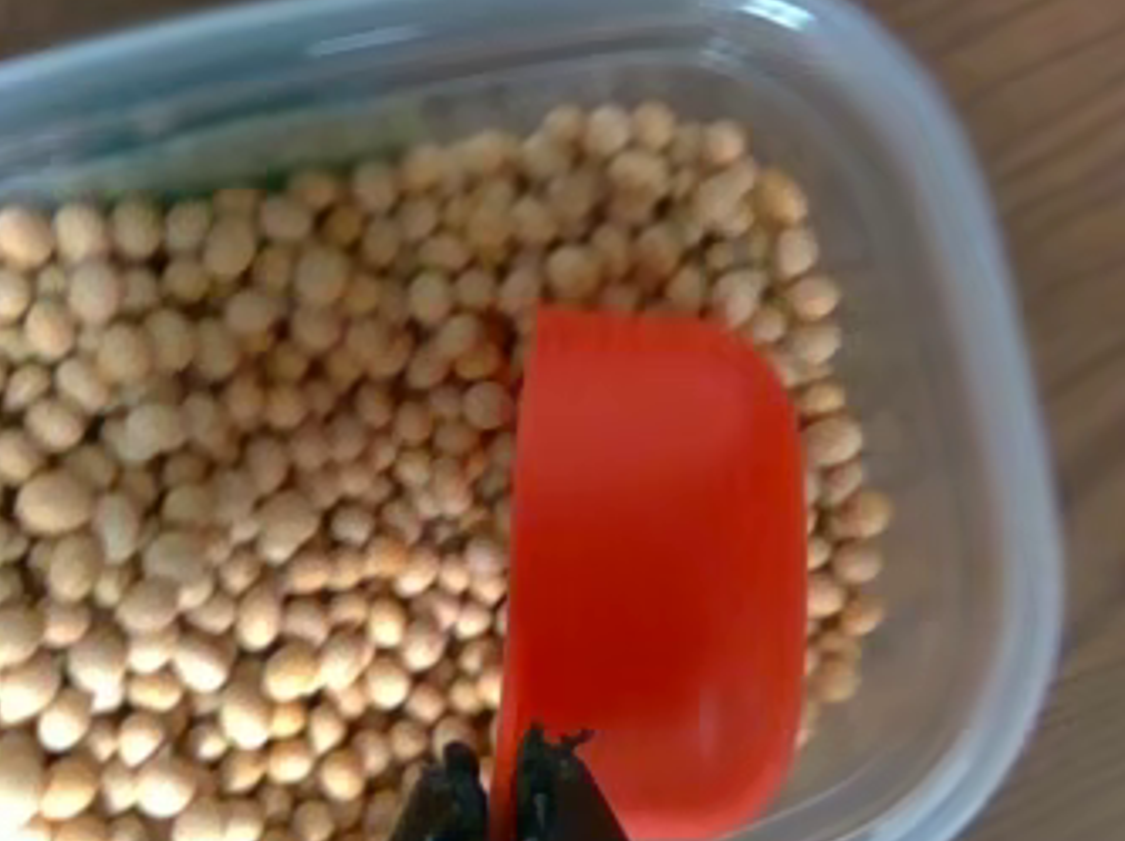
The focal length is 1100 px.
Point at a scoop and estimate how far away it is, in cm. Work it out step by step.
Pixel: (660, 484)
Edges: (510, 569), (803, 589)
Size in the image = √((803 - 510)² + (589 - 569)²) = 294 px
Actual size ≈ 3.2 cm
Depth = focal length · actual size / size in the image = 1100 · 3.2 / 294 = 12.0 cm
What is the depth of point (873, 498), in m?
0.150
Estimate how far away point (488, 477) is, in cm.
14.5
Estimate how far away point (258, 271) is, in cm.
14.0
